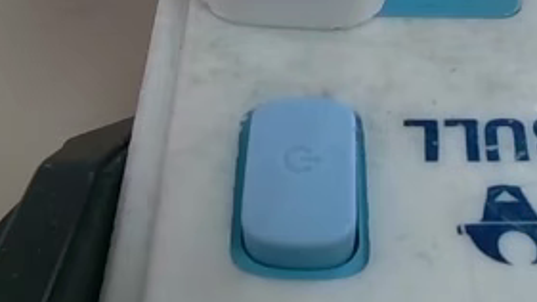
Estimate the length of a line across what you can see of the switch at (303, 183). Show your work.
Actual span ≈ 1.1 cm
Edges: (243, 183), (360, 183)
Apparent span = 360 - 243 = 117 px
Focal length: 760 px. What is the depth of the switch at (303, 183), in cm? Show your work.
Depth = focal length × actual span / apparent span = 760 × 1.1 / 117 = 7.1 cm
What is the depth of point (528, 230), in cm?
7.5
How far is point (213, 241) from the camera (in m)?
0.073
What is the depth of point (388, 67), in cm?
8.8
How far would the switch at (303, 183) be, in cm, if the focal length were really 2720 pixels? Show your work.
Depth = focal length × actual span / apparent span = 2720 × 1.1 / 117 = 25.6 cm
